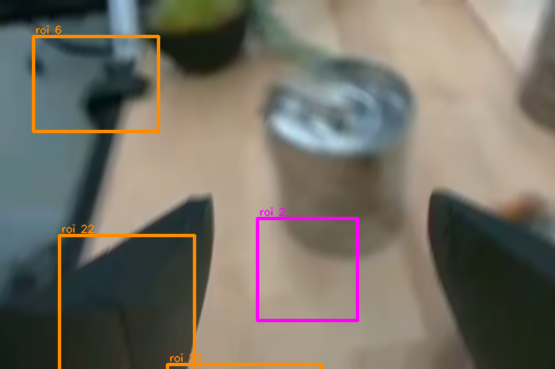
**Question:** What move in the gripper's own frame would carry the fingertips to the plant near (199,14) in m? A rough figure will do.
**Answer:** 0.08 left; 0.02 up; 0.28 forward

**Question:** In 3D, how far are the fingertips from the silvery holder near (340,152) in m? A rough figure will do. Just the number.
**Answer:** 0.10

